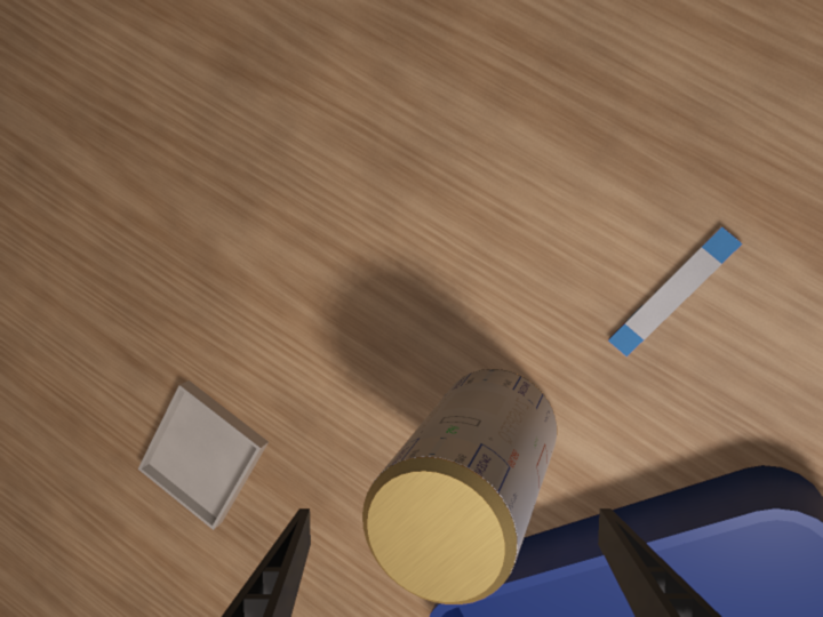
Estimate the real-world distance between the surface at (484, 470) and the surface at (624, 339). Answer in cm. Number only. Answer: 12
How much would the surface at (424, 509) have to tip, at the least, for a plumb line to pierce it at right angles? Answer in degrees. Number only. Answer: 0
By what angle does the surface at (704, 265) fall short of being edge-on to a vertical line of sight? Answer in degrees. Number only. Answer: 90
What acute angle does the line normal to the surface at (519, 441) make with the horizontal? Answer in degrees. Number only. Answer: 0
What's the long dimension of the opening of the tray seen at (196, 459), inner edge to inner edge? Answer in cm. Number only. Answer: 7
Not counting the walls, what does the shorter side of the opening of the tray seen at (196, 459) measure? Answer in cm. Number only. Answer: 6
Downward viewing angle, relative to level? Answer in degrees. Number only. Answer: 66
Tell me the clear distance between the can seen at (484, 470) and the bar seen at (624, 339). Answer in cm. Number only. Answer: 5
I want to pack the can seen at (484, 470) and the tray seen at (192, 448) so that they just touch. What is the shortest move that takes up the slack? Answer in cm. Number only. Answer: 12
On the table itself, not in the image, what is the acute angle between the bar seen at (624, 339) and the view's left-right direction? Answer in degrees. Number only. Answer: 52
